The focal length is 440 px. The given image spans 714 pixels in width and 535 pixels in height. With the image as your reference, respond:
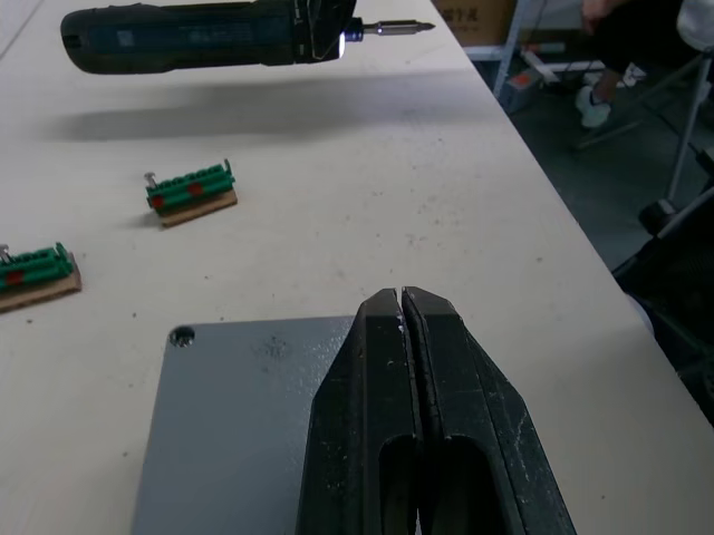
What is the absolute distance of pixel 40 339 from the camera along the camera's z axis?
195 millimetres

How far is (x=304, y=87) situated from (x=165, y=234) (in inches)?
6.61

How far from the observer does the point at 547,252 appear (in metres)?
0.246

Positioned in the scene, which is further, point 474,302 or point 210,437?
point 474,302

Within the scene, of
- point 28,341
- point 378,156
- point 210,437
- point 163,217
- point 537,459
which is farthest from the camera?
point 378,156

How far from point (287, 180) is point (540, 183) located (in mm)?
163

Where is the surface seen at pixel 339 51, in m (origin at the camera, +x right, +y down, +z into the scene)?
(-0.012, -0.135, 0.273)

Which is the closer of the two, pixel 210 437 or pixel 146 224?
pixel 210 437

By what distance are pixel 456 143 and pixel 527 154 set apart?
4.9 cm

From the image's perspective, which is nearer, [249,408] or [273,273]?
[249,408]

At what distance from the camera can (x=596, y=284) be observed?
233mm

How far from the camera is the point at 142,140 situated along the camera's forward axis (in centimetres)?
28.6

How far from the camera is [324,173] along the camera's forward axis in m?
0.278

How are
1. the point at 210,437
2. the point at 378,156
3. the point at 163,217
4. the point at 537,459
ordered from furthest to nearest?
the point at 378,156 > the point at 163,217 > the point at 210,437 > the point at 537,459

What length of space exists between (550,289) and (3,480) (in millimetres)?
250

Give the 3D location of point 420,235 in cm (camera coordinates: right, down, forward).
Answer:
(3.5, -1.7, 24.8)

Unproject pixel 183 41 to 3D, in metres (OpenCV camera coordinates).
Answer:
(-0.100, -0.128, 0.246)

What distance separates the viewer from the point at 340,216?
10.02 inches

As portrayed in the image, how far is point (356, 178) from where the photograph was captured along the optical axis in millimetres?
276

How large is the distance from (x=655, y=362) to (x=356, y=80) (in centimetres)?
28.1

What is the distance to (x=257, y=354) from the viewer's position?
0.131 meters

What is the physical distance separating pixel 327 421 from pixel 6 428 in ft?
0.582

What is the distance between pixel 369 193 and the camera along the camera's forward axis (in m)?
0.269
